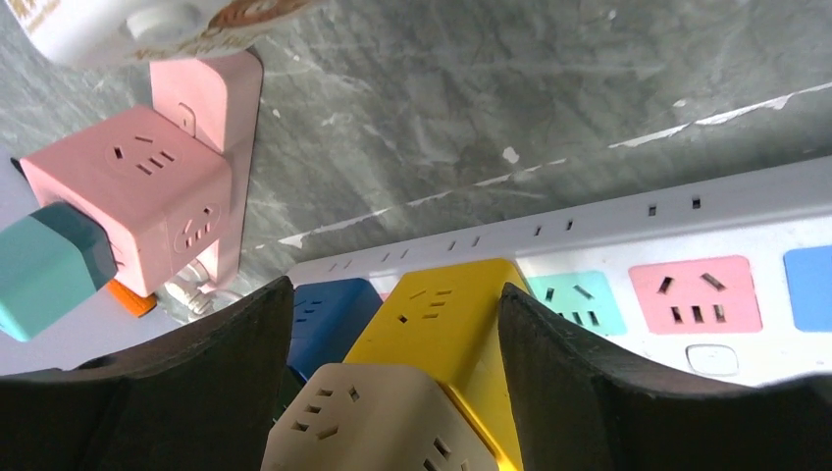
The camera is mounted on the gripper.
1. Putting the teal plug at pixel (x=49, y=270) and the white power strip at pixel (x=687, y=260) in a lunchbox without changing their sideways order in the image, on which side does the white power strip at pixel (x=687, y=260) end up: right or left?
right
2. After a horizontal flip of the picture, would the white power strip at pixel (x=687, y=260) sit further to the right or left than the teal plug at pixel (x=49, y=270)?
left
